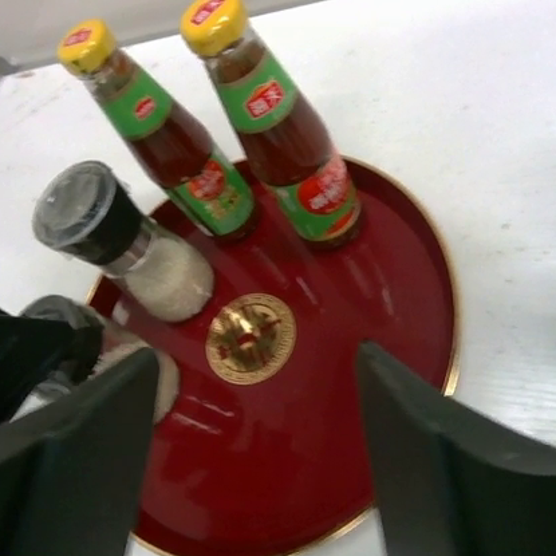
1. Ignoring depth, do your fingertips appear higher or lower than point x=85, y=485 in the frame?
higher
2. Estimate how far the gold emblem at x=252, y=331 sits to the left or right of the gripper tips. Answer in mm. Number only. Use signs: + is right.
-10
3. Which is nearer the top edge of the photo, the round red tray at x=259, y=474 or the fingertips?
the fingertips
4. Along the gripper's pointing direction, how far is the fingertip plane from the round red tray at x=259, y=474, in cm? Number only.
4.5
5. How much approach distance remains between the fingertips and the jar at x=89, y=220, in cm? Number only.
15.1
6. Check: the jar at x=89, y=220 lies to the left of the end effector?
yes
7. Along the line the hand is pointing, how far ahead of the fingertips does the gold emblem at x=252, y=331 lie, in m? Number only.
0.145
